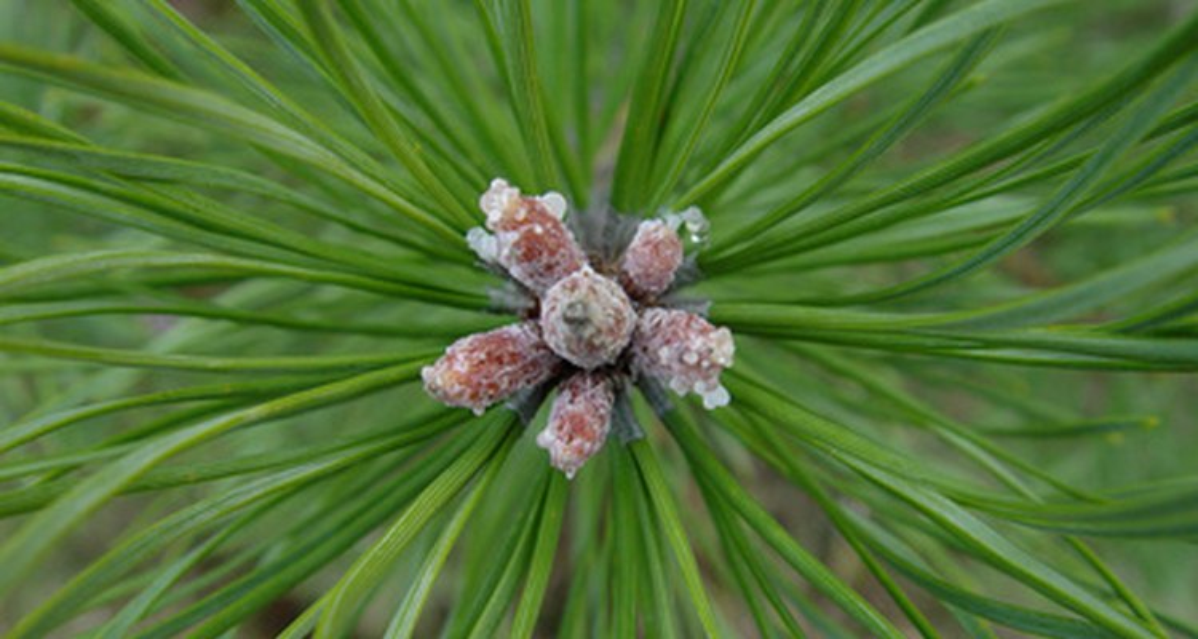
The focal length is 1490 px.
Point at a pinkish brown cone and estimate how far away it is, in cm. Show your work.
Location: (491, 366)
Edge pixels: (425, 387), (548, 349)
Size in pixels = √((548 - 425)² + (387 - 349)²) = 129 px
Actual size ≈ 1.2 cm
Distance = focal length × actual size / size in pixels = 1490 × 1.2 / 129 = 13.9 cm
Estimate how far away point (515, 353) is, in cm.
14.1
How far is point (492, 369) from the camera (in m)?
0.138
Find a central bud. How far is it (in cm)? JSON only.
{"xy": [587, 318], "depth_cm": 13.3}
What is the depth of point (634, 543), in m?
0.150
